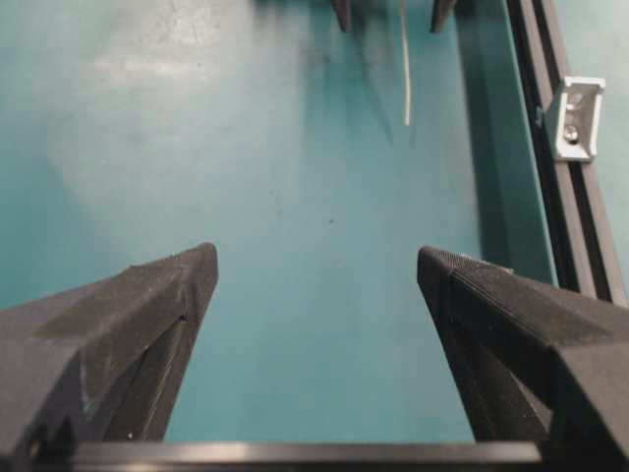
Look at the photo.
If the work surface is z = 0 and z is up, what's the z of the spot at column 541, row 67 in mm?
35mm
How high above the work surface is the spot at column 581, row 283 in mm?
35mm
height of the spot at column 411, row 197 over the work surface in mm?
0mm
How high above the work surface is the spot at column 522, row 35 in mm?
29mm
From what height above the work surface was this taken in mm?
257mm
